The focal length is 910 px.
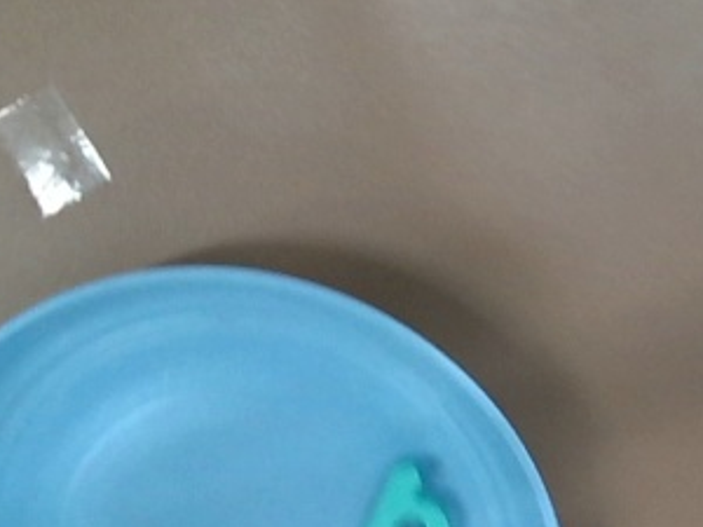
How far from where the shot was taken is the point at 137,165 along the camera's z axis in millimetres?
266

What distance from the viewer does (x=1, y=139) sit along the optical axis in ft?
0.883

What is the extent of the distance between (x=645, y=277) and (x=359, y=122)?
0.091 m

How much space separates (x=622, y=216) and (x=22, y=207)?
6.66 inches

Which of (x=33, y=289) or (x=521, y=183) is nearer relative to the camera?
(x=521, y=183)

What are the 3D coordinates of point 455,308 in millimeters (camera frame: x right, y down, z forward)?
(30, 13, 262)

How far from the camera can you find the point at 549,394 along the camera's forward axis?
0.861 feet

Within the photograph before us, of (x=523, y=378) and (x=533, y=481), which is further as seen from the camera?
(x=523, y=378)

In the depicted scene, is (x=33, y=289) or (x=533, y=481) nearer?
(x=533, y=481)

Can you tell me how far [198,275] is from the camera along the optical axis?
0.243 m

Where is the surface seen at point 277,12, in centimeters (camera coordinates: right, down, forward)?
(-1.9, -6.6, 25.5)

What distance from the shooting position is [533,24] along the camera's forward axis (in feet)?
0.813

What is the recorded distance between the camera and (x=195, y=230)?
0.875ft

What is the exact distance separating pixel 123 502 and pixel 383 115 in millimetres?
139

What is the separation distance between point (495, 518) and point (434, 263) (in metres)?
0.078

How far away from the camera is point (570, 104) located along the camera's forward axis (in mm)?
250

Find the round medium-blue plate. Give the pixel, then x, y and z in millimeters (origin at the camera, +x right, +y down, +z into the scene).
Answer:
(29,488), at (-96, 68, 277)

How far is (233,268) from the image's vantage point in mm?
267
